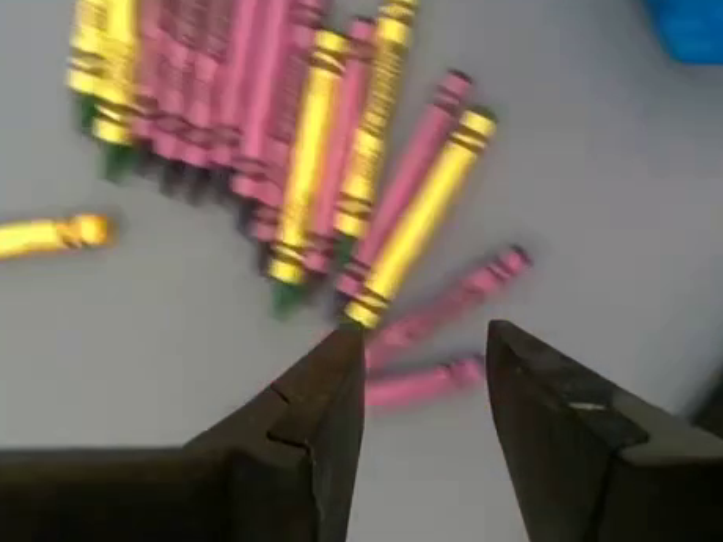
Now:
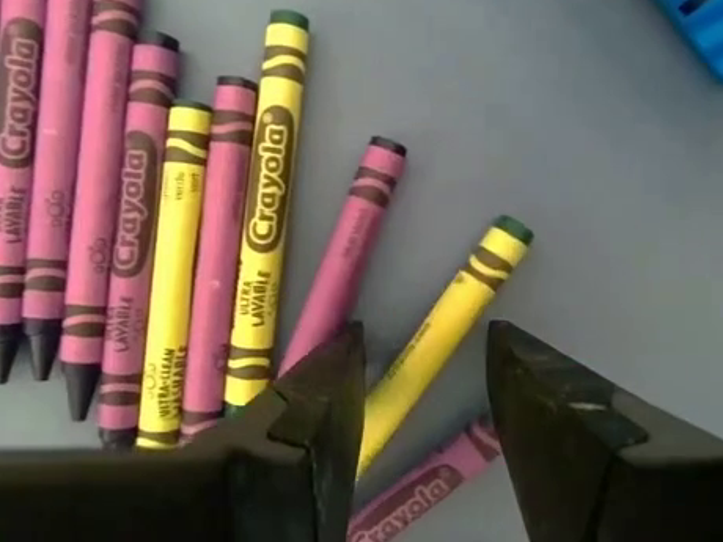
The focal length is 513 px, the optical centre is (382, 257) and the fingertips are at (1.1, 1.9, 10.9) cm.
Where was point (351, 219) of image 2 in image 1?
[433, 120]
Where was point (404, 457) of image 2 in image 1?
[442, 282]
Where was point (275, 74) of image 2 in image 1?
[393, 18]
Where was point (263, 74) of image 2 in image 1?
[384, 17]
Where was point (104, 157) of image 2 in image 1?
[276, 60]
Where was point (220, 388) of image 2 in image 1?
[336, 221]
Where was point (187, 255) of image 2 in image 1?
[324, 131]
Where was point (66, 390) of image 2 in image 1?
[233, 212]
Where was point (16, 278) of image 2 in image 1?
[208, 136]
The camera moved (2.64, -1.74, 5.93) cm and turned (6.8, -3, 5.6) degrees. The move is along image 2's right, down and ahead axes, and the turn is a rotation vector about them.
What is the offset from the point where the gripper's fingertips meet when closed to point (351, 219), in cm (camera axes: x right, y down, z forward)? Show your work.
Same point in image 1: (433, 120)
Lens distortion: small
Without the rotation = (433, 120) rotated by (-6.8, 3, -5.6) degrees = (448, 177)
Disparity in x = 448 − 351 = 97 px
Pixels from centre = 448 − 382 = 66 px
Depth = (focal length × move right − pixels from centre × move ahead) ÷ disparity = (513 × 2.64 − 66 × 5.93) ÷ 97 = (1354.32 − 391.38) ÷ 97 = 962.94 ÷ 97 = 9.9 cm
Right of the camera = (x − centre x) × depth ÷ focal length = (351 − 382) × 9.9 ÷ 513 = -0.6 cm
Down from the camera = (y − centre y) × depth ÷ focal length = (219 − 257) × 9.9 ÷ 513 = -0.7 cm
From the fingertips = (right, down, depth) − fingertips = (-0.6, -0.7, 9.9) − (1.1, 1.9, 10.9) = (-1.7, -2.6, -1.0) cm
Between the fingers? no
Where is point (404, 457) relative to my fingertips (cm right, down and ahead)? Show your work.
Same point in image 1: (442, 282)
Lens distortion: small
Without the rotation = (442, 282) rotated by (-6.8, 3, -5.6) degrees = (476, 337)
Disparity in y = 337 − 457 = -120 px
Pixels from centre = 337 − 257 = 80 px
Depth = (focal length × move down − pixels from centre × move ahead) ÷ disparity = (513 × (-1.74) − 80 × 5.93) ÷ (-120) = (-892.62 − 474.4) ÷ (-120) = -1367.02 ÷ (-120) = 11.4 cm
Right of the camera = (x − centre x) × depth ÷ focal length = (404 − 382) × 11.4 ÷ 513 = 0.5 cm
Down from the camera = (y − centre y) × depth ÷ focal length = (457 − 257) × 11.4 ÷ 513 = 4.4 cm
From the fingertips = (right, down, depth) − fingertips = (0.5, 4.4, 11.4) − (1.1, 1.9, 10.9) = (-0.6, 2.5, 0.5) cm
Between the fingers? no
